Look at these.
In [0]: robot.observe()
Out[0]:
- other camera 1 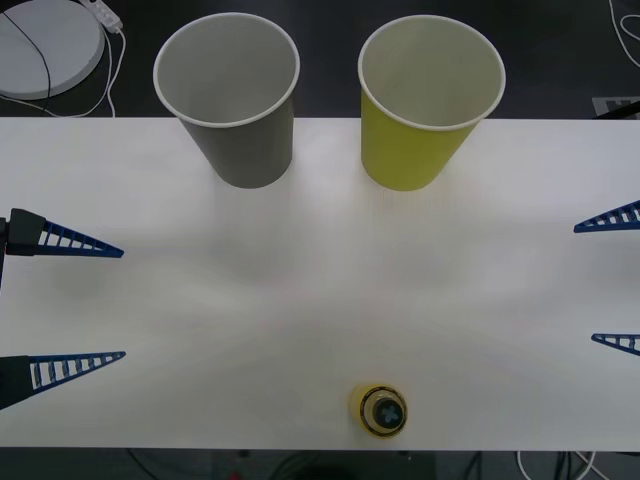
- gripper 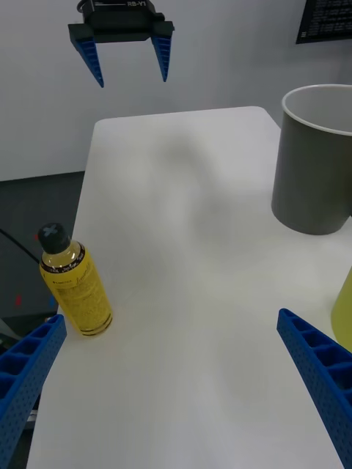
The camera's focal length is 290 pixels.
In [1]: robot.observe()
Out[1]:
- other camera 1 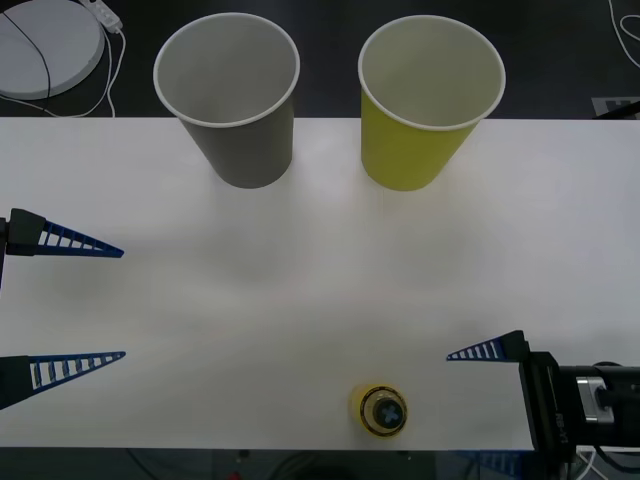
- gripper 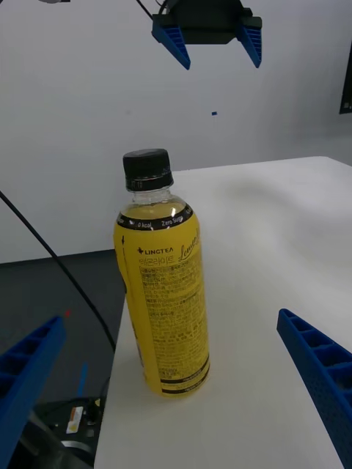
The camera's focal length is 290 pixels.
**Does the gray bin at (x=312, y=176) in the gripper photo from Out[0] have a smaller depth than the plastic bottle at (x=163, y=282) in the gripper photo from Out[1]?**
nope

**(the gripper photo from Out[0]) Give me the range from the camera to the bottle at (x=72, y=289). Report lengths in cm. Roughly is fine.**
36 cm

